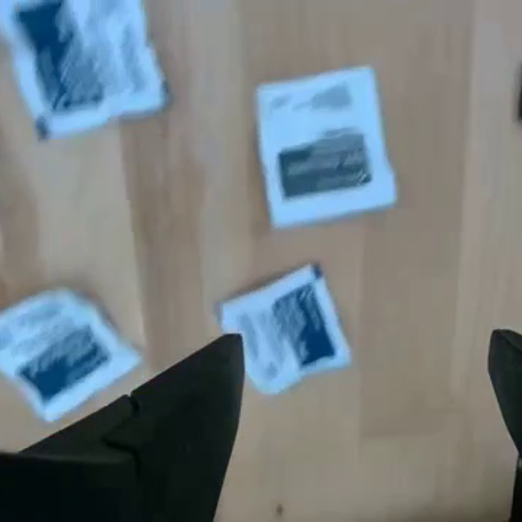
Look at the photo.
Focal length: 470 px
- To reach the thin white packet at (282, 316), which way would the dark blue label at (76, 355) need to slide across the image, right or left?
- right
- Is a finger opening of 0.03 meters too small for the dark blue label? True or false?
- false
